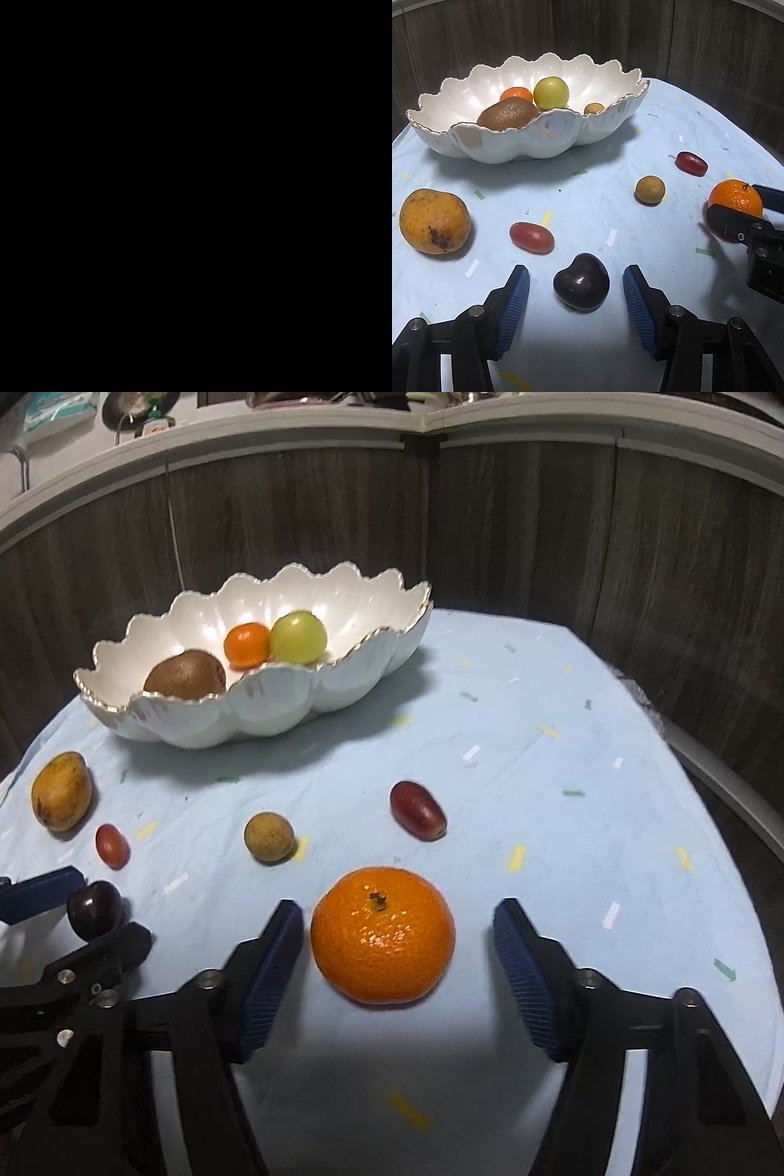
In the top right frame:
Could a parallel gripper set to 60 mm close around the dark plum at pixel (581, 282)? yes
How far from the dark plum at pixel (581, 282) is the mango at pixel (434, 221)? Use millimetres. 94 mm
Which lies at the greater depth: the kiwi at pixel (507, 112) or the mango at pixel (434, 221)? the kiwi
